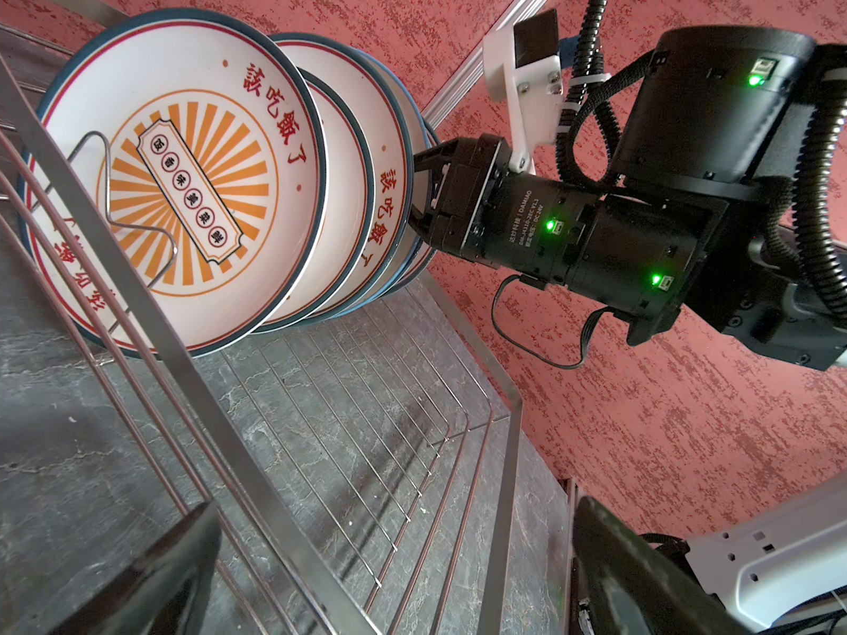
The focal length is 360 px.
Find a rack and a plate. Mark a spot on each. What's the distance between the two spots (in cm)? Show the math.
Rack: pixel (339, 426), depth ~ 32.4 cm
Plate: pixel (349, 212), depth ~ 24.4 cm
Difference in the image plane ~ 16.1 cm
Depth difference = 32.4 - 24.4 = 8.0 cm
Distance = sqrt(difference in the image plane**2 + depth difference**2) = sqrt(16.1**2 + 8.0**2) = 18.0 cm
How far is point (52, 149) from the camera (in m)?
0.137
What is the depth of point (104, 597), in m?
0.064
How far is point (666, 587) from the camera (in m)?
0.065
